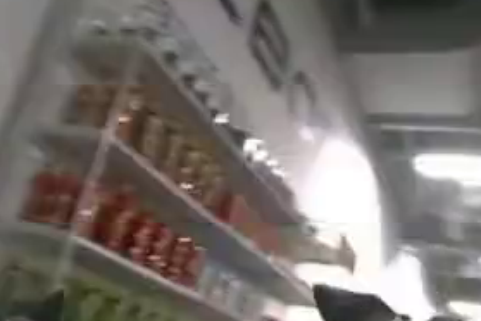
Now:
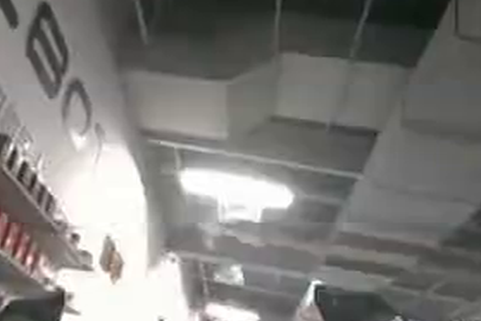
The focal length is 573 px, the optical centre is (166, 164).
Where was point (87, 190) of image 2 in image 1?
[317, 182]
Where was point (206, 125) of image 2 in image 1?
[442, 102]
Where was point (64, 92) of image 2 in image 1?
[288, 84]
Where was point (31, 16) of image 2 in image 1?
[252, 12]
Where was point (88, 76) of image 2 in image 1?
[310, 66]
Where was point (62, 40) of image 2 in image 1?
[283, 33]
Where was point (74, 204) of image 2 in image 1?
[308, 196]
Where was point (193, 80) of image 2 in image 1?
[427, 54]
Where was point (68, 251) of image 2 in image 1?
[307, 244]
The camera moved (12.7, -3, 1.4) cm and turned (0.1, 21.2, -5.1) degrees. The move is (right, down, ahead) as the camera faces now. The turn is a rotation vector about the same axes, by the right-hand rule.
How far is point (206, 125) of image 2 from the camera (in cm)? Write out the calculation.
In image 1: (442, 102)
Lens distortion: small
Without the rotation = (442, 102) rotated by (-0.1, -21.2, 5.1) degrees = (215, 122)
Disparity in x = 215 - 206 = 9 px, too small to triangulate
Depth by eye ≈ 550.8 cm
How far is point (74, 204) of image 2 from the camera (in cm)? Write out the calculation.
In image 1: (308, 196)
Lens distortion: small
Without the rotation = (308, 196) rotated by (-0.1, -21.2, 5.1) degrees = (90, 199)
Disparity in x = 90 - 74 = 16 px
Pixels from centre = 90 - 166 = -76 px
Depth = (focal length * move right - pixels from centre * move ahead) / disparity = (573 * 12.7 - (-76) * 1.4) / 16 = (7277.1 - (-106.4)) / 16 = 7383.5 / 16 = 461.5 cm
